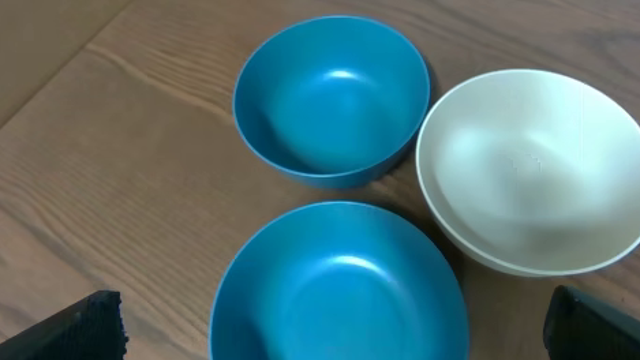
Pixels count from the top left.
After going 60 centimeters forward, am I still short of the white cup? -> no
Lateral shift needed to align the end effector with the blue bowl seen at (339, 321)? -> Estimate: 1.0 centimeters right.
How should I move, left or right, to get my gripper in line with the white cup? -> I'd say right.
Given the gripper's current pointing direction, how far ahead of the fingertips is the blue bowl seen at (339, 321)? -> Approx. 17.9 centimeters.
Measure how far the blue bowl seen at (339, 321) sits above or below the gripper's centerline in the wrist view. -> Just 19.1 centimeters down.
